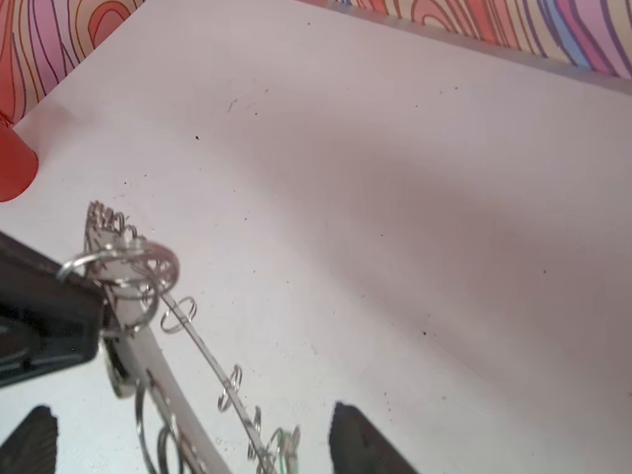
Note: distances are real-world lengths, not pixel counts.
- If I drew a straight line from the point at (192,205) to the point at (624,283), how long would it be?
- around 0.393 m
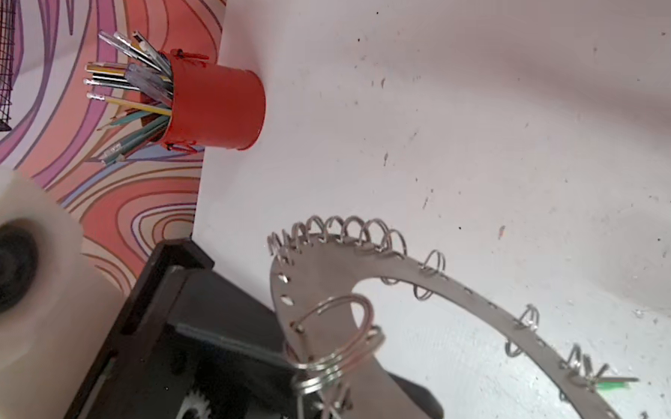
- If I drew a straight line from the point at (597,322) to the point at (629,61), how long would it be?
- around 0.150 m
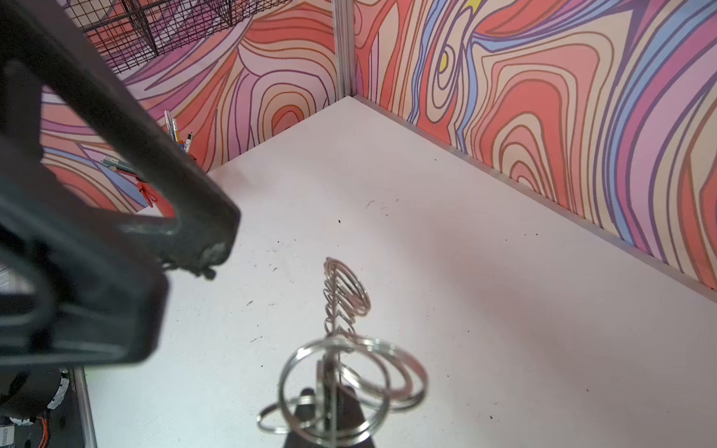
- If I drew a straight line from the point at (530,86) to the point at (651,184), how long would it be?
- around 0.206 m
